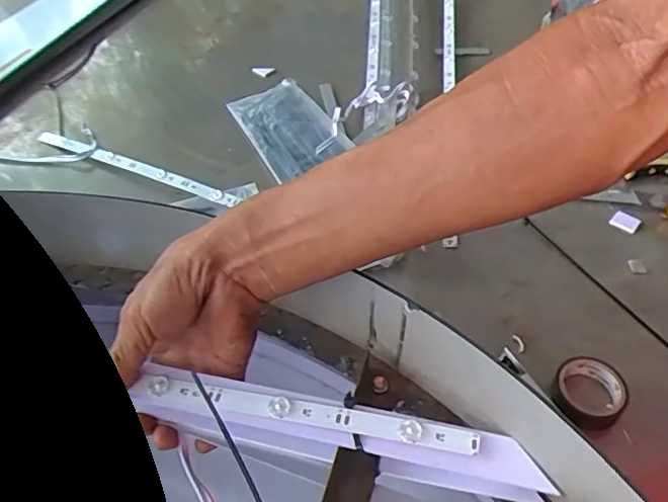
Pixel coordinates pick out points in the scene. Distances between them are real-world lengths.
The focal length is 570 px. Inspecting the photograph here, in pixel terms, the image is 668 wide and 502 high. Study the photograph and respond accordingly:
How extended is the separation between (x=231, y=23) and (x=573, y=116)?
2.297 feet

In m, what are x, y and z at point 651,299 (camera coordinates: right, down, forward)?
(0.290, 0.044, 0.524)

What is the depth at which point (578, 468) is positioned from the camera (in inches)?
11.27

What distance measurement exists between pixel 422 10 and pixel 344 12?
0.394 feet

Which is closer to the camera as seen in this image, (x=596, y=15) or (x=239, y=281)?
(x=596, y=15)

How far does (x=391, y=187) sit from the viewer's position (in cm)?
30.6

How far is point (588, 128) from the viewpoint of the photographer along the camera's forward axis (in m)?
0.272

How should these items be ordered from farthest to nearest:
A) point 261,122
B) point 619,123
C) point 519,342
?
point 261,122, point 519,342, point 619,123

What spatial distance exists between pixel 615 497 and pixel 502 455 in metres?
0.063

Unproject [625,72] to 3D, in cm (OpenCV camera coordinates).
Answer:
(13.4, -8.2, 26.3)

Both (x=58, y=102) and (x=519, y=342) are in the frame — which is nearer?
(x=519, y=342)

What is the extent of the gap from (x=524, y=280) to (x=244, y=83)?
1.472 ft

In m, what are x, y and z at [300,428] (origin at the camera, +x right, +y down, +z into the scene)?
(-0.020, 0.103, 0.332)

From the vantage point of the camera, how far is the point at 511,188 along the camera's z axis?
0.942ft

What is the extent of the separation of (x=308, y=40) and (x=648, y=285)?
567 millimetres

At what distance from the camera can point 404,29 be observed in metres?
0.841

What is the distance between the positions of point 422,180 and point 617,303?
31.6 centimetres

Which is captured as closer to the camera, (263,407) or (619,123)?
(619,123)

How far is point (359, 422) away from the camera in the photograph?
328 mm

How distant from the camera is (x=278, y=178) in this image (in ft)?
2.084

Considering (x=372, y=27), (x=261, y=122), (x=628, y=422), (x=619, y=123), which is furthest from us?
(x=372, y=27)

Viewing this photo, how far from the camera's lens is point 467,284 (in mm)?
531

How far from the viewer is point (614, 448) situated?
1.429 feet
